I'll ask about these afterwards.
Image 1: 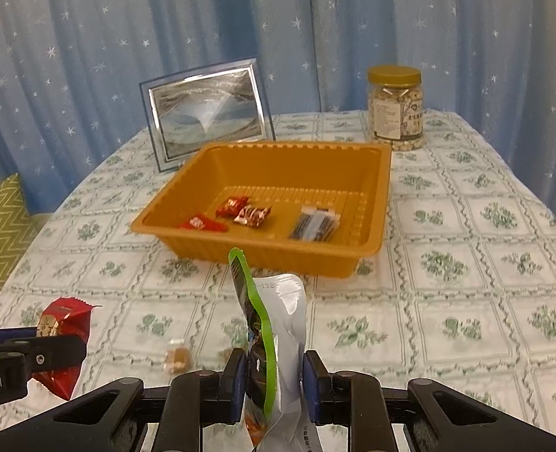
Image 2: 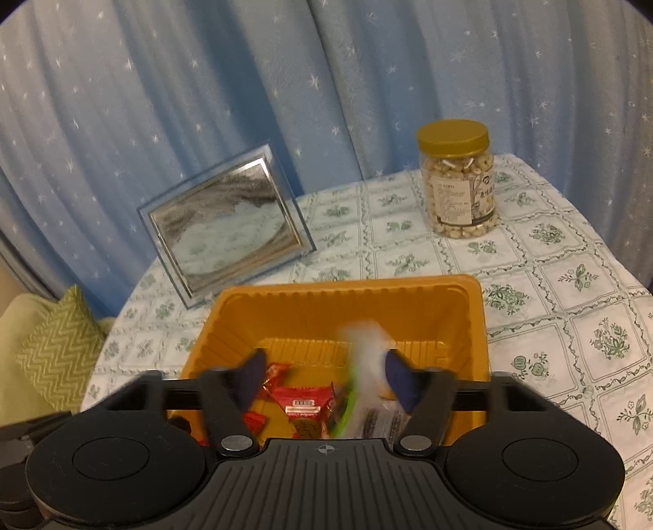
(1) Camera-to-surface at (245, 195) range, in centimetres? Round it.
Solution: 40
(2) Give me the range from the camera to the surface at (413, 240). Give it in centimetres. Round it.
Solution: 41
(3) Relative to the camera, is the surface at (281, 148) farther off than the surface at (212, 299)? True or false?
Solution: True
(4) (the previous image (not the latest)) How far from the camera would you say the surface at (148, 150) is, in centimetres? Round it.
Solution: 72
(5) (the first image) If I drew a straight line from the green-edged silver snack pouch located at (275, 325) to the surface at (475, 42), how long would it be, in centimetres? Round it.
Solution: 92
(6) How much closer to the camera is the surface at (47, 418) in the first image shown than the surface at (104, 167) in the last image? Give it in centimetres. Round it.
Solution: 54
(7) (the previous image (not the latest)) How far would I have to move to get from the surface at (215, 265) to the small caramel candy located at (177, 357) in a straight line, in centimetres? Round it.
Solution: 13
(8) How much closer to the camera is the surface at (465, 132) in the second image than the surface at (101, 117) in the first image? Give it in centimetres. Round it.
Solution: 59
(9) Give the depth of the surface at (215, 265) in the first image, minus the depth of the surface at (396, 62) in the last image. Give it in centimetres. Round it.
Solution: -8
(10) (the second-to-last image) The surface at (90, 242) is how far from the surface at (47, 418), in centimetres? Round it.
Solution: 49
